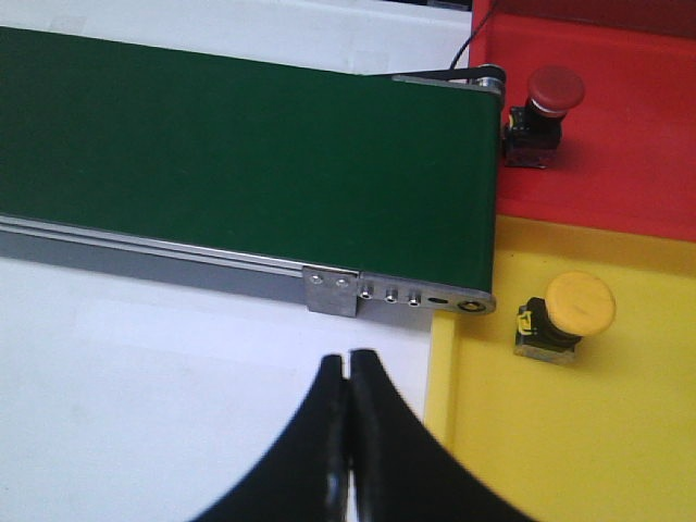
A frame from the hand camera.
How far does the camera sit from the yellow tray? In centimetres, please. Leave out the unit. 33.4
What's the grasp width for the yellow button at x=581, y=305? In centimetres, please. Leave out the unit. 3.7
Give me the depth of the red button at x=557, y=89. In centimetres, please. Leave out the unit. 36.2
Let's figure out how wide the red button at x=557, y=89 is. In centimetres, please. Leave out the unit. 3.6
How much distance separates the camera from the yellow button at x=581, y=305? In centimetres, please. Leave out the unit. 29.6
